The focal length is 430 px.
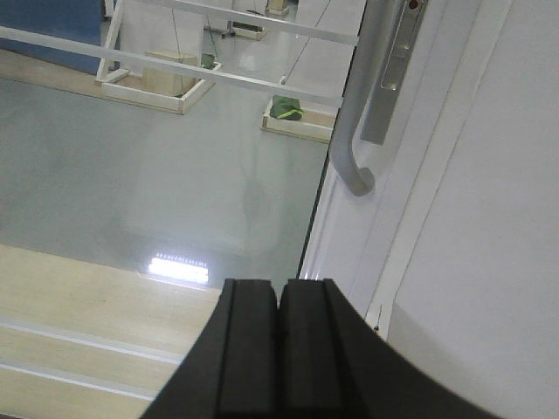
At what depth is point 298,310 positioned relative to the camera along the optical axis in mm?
98

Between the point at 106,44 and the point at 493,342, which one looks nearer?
the point at 106,44

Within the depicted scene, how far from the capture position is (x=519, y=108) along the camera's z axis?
0.471 m

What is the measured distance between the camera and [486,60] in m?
0.452

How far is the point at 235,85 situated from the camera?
47.9 cm

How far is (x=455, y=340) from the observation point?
0.623 metres

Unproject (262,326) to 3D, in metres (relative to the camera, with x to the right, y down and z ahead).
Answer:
(-0.003, 0.029, 0.094)

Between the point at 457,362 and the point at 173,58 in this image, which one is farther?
the point at 457,362

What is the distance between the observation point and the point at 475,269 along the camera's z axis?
570 mm

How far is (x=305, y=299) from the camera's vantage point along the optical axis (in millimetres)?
102

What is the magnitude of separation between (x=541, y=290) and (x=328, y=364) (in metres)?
0.614

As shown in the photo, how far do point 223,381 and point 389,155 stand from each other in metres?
0.445

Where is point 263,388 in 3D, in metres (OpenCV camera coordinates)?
(-0.003, 0.035, 0.076)

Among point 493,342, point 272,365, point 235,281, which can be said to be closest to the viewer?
point 272,365

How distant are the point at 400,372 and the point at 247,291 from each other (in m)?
0.041

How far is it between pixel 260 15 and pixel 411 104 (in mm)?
187

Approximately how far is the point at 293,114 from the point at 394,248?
213mm

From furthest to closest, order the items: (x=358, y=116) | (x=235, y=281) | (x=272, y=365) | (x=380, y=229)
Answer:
(x=380, y=229), (x=358, y=116), (x=235, y=281), (x=272, y=365)

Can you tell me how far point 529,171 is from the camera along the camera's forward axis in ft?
1.658

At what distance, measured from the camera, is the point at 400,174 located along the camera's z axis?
502mm

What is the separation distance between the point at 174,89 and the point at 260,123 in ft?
0.340

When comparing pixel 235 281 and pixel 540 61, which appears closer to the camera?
pixel 235 281

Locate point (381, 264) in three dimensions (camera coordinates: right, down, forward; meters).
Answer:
(0.133, 0.093, 0.558)
